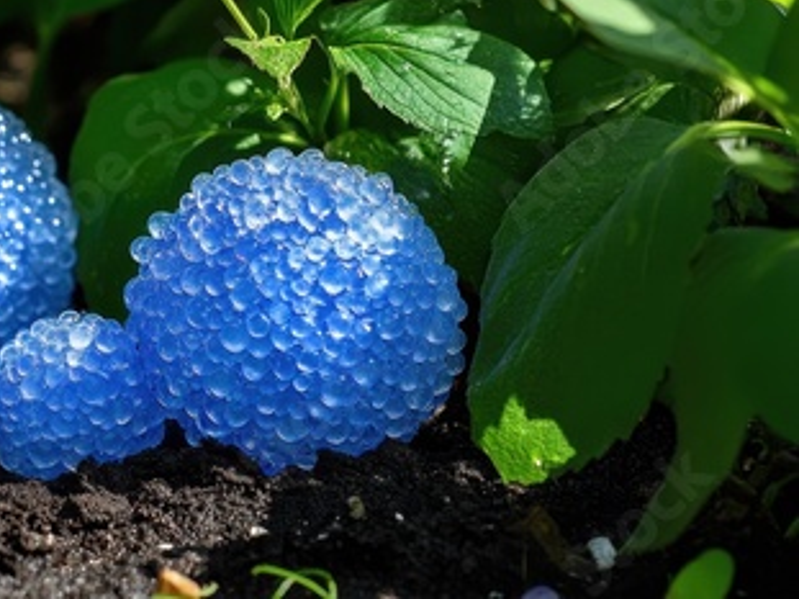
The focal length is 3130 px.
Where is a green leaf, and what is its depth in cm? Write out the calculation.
Position in the image: (587, 294)
Edges: (509, 479), (658, 122)
Apparent size = √((658 - 509)² + (479 - 122)²) = 387 px
Physical size ≈ 7.8 cm
Depth = focal length × physical size / apparent size = 3130 × 7.8 / 387 = 63.1 cm
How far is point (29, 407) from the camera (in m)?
0.685
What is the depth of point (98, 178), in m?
0.756
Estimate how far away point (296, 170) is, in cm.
68.5
